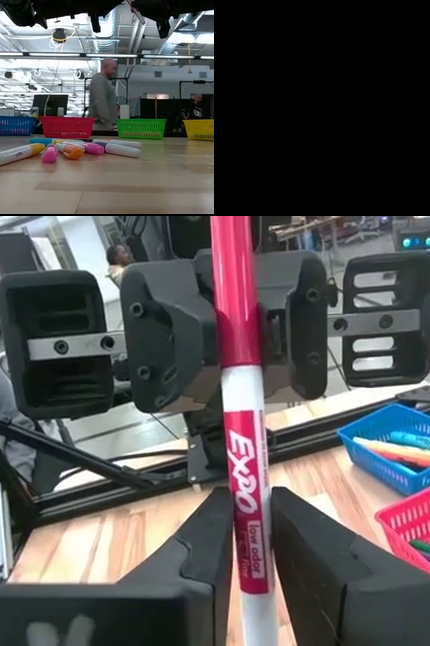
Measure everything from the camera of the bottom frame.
tool-frame up/down offset to the red-capped white marker at (235, 395) - 2.9 cm up.
the white printed barrel at (247, 503) fingertip range - 0.8 cm.
range to the red-capped white marker at (235, 395) - 10.1 cm.
